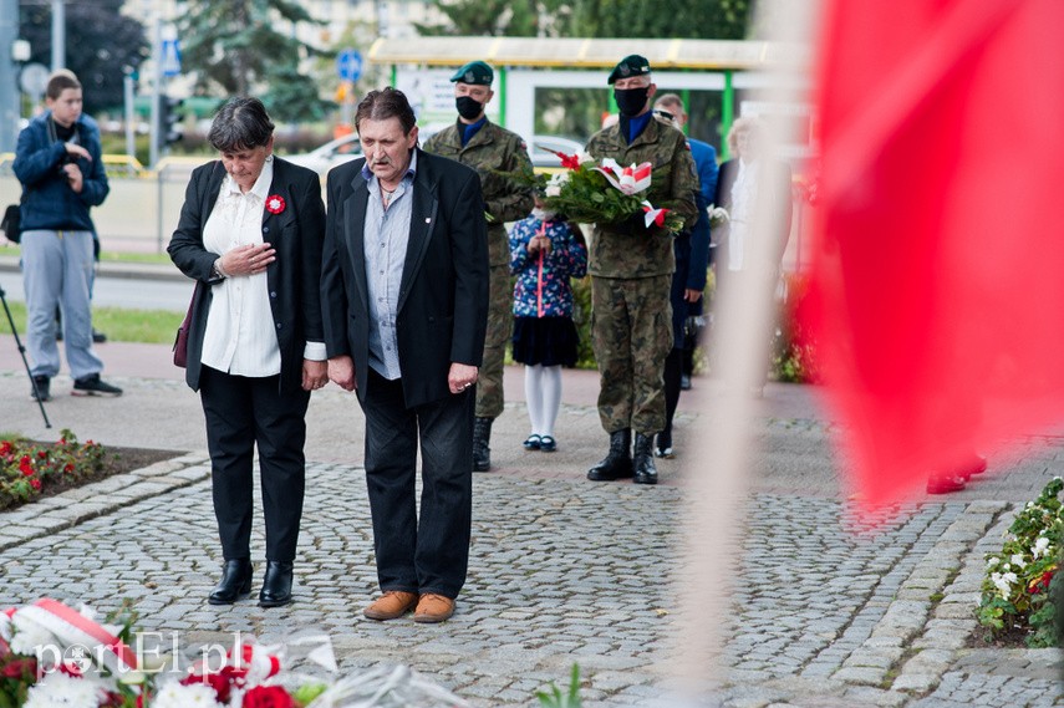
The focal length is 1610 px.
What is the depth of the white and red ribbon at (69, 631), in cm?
388.7
